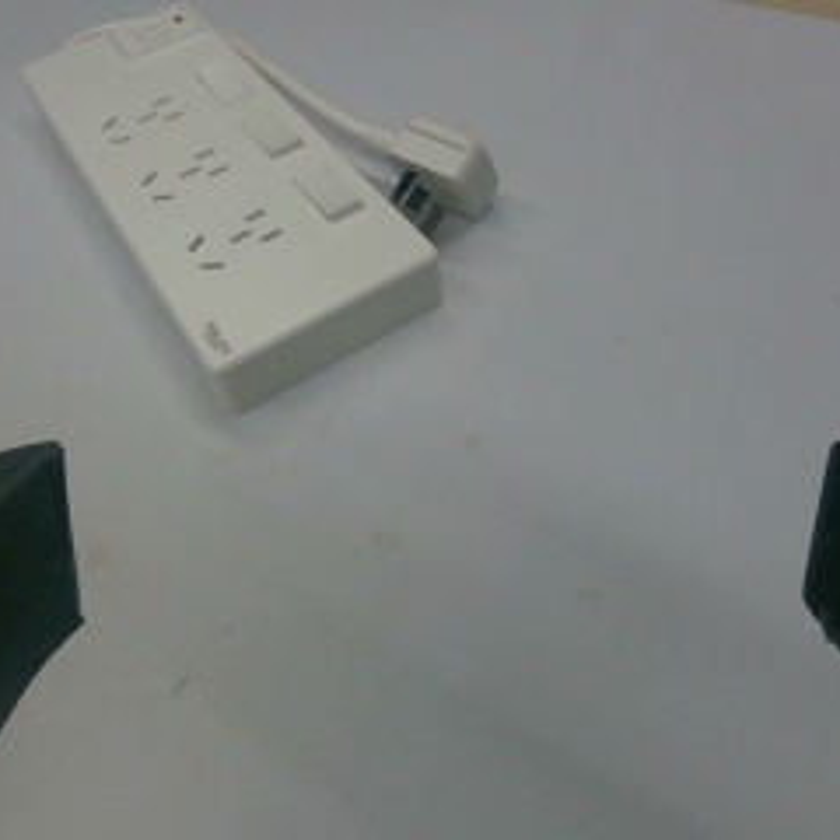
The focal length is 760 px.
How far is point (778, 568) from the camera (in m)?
0.211
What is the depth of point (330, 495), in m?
0.237
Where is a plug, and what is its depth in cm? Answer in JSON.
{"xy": [446, 183], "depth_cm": 27.3}
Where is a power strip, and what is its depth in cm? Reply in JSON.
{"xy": [288, 267], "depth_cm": 25.8}
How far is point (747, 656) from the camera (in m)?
0.199
